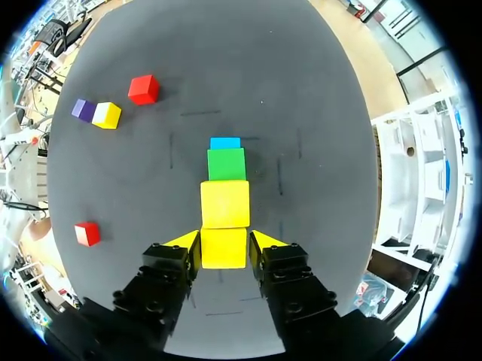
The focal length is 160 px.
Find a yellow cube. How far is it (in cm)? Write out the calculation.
Location: (224, 198)
Edge pixels: (201, 205), (249, 203)
Span in the image = sqrt((249 - 201)^2 + (205 - 203)^2) = 48 px
Physical span ≈ 3.0 cm
Depth = focal length * physical span / span in the image = 160 * 3.0 / 48 = 10.0 cm
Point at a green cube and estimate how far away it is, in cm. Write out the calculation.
Location: (227, 165)
Edge pixels: (208, 165), (245, 163)
Span in the image = sqrt((245 - 208)^2 + (165 - 163)^2) = 37 px
Physical span ≈ 3.0 cm
Depth = focal length * physical span / span in the image = 160 * 3.0 / 37 = 13.0 cm
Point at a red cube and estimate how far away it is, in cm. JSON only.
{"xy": [144, 88], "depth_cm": 15.4}
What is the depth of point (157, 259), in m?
0.064
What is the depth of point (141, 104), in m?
0.178
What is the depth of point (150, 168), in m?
0.181
